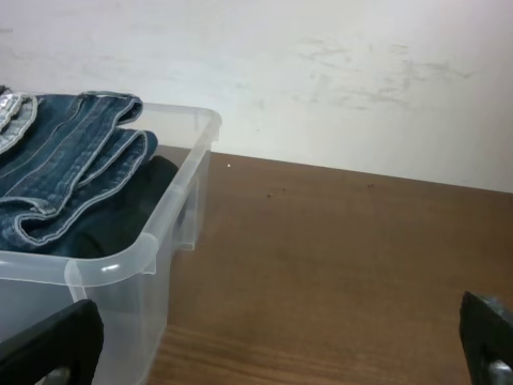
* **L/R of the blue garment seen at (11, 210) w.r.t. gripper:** Left.
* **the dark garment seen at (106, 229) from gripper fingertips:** 19.5 cm.
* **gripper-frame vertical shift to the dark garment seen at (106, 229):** 5.8 cm down.
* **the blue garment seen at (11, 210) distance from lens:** 21.7 cm.
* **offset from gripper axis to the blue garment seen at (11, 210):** 16.1 cm left and 3.0 cm down.
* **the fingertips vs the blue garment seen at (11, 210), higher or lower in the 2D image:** Lower.
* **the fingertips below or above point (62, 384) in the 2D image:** Above.
